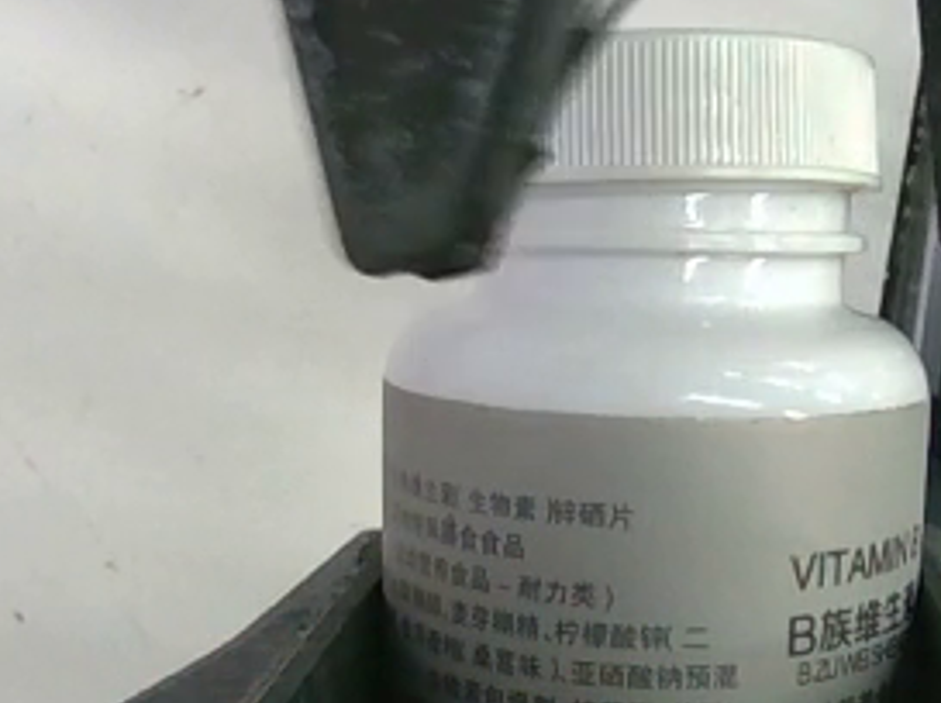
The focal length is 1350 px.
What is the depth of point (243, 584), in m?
0.292
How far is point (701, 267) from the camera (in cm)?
10.6
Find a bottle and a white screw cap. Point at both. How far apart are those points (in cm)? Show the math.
Bottle: at (653, 549), depth: about 10.1 cm
White screw cap: at (666, 101), depth: about 10.3 cm
Gap across the image: about 3.4 cm
Depth gap = 10.3 - 10.1 = 0.2 cm
Distance = sqrt(gap across the image^2 + depth gap^2) = sqrt(3.4^2 + 0.2^2) = 3.4 cm
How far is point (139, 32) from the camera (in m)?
0.369
